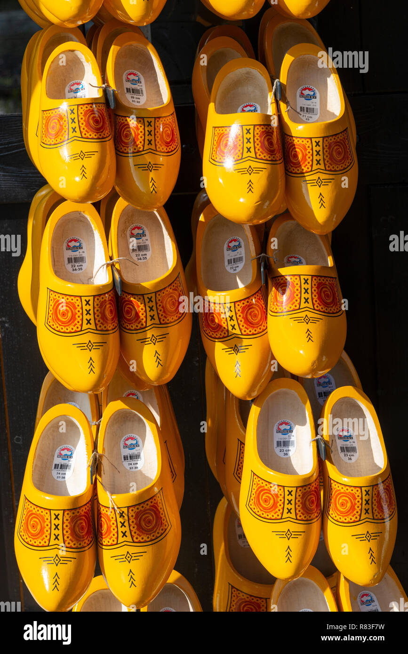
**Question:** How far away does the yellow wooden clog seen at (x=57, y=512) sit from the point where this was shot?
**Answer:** 40.2 in.

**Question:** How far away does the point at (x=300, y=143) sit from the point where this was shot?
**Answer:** 39.5 in.

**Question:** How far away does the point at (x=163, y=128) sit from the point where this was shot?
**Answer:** 39.6 in.

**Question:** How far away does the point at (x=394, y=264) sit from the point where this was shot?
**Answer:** 50.0 in.

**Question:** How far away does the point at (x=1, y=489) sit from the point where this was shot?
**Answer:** 51.6 in.

